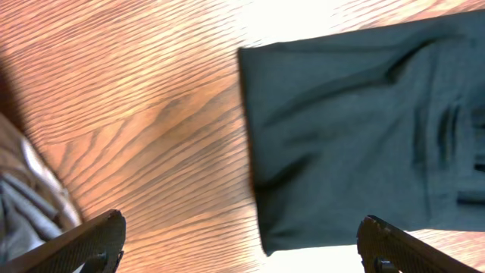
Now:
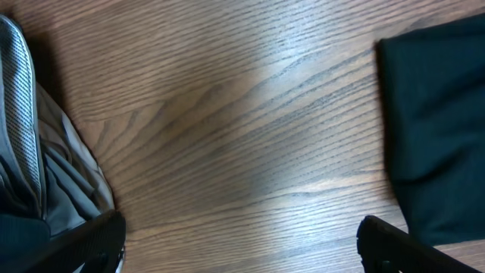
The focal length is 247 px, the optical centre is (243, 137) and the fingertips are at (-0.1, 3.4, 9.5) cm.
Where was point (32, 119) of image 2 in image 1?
out of view
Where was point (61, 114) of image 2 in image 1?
[20, 139]
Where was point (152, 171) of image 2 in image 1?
[118, 189]
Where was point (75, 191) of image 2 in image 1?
[35, 216]
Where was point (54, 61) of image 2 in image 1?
[9, 87]
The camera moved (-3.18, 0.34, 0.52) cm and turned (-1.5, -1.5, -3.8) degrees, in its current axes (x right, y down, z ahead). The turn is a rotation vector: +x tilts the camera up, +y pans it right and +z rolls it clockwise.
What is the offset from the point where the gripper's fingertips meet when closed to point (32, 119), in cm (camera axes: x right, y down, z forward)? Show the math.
Same point in image 1: out of view, so can't triangulate
Depth ≈ 18.2 cm
Right of the camera ≈ -15.8 cm
Down from the camera ≈ -1.3 cm
From the fingertips = (right, down, depth) - fingertips = (-15.8, -1.3, 18.2) - (-0.1, 3.4, 9.5) = (-15.7, -4.7, 8.7) cm
Between the fingers? no
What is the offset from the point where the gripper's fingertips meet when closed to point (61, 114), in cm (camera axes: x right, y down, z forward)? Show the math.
Same point in image 1: (20, 139)
Lens distortion: small
With the camera's turn undone = (20, 139) rotated by (1.5, 1.5, 3.8) degrees = (32, 118)
Parallax in x = 32 - 61 = -29 px
Pixels from centre = 32 - 243 = -211 px
Depth = (focal length * move right - pixels from centre * move ahead) / parallax = (247 * (-3.18) - (-211) * 0.52) / (-29) = (-785.46 - (-109.72)) / (-29) = -675.74 / (-29) = 23.3 cm
Right of the camera ≈ -17.4 cm
Down from the camera ≈ -2.2 cm
From the fingertips = (right, down, depth) - fingertips = (-17.4, -2.2, 23.3) - (-0.1, 3.4, 9.5) = (-17.3, -5.6, 13.8) cm
Between the fingers? no
